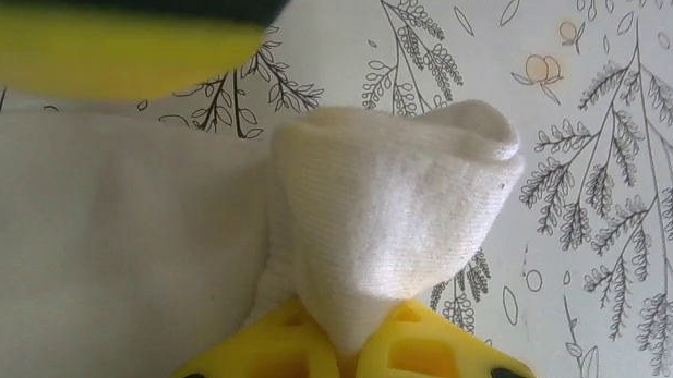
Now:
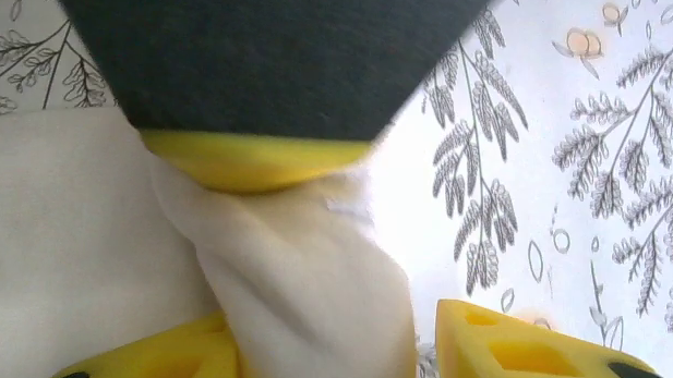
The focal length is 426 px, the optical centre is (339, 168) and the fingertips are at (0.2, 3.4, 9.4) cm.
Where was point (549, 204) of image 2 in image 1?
[519, 245]
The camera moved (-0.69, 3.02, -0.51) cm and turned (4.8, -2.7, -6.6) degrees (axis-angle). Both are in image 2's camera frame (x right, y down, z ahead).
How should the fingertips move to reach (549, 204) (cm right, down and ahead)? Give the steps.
Match in image 1: (519, 245)
Lens distortion: small
Corrected for the turn = (519, 245) rotated by (-4.8, 2.7, 6.6) degrees = (535, 307)
Parallax in y = 307 − 204 = 103 px
Pixels from centre = 307 − 168 = 139 px
Depth = (focal length × move down − pixels from centre × move ahead) / parallax = (426 × 3.02 − 139 × (-0.51)) / 103 = (1286.52 − (-70.89)) / 103 = 1357.41 / 103 = 13.2 cm
Right of the camera = (x − centre x) × depth / focal length = (549 − 339) × 13.2 / 426 = 6.5 cm
Down from the camera = (y − centre y) × depth / focal length = (204 − 168) × 13.2 / 426 = 1.1 cm
From the fingertips = (right, down, depth) − fingertips = (6.5, 1.1, 13.2) − (0.2, 3.4, 9.4) = (6.3, -2.3, 3.8) cm
If I closed now, would that point be between the fingertips? no
